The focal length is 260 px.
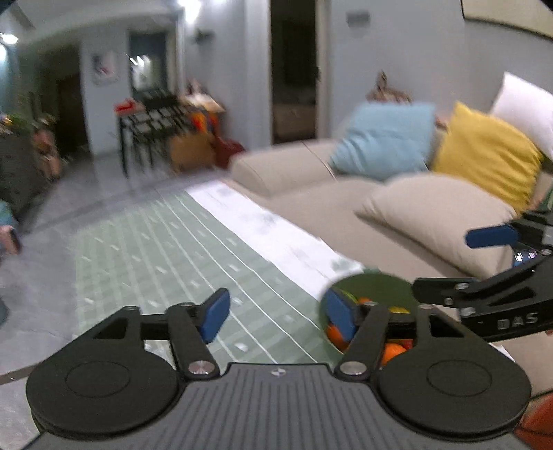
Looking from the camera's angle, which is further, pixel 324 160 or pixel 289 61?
pixel 289 61

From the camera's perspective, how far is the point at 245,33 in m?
1.89

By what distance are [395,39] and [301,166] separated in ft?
3.03

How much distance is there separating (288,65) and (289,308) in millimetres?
4772

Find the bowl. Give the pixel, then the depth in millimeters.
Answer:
[377, 287], 428 millimeters

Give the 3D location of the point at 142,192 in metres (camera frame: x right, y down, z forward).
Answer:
(-1.263, -0.363, 2.159)

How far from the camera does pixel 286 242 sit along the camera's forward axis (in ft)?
2.14

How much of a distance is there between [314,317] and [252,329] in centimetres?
11.1

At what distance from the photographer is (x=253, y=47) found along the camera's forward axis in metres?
1.97

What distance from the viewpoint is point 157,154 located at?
124.90 inches

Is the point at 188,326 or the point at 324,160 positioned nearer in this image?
the point at 188,326

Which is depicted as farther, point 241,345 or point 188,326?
point 241,345

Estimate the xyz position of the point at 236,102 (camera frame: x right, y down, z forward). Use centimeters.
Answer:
(-43.3, -132.5, 240.9)

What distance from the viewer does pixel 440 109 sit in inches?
37.91

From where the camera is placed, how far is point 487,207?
57.7 cm

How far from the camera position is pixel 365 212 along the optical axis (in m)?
0.72

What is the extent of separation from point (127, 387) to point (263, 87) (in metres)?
2.61

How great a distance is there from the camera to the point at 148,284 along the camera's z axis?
20.13 inches
